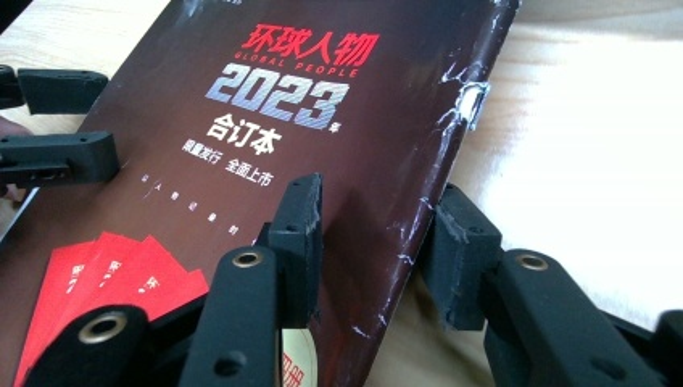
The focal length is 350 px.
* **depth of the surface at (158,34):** 9 in
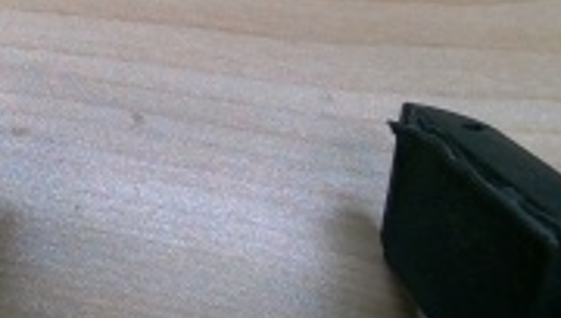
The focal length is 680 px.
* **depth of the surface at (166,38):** 5 in
